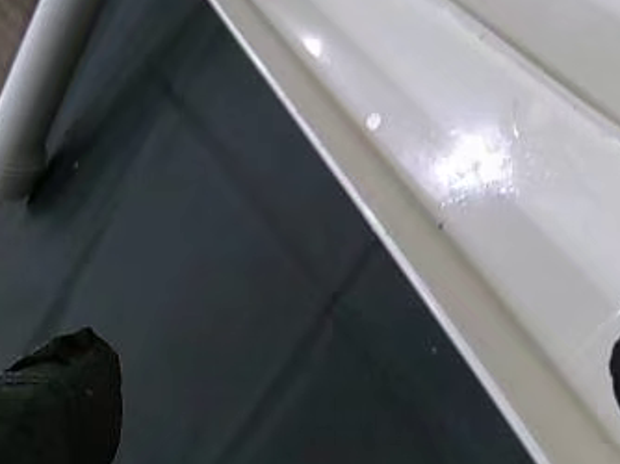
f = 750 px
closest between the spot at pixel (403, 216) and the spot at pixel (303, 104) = The spot at pixel (403, 216).
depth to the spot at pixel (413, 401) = 20 cm.
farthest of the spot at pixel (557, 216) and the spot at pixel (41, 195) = The spot at pixel (41, 195).
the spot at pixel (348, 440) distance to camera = 22 cm.
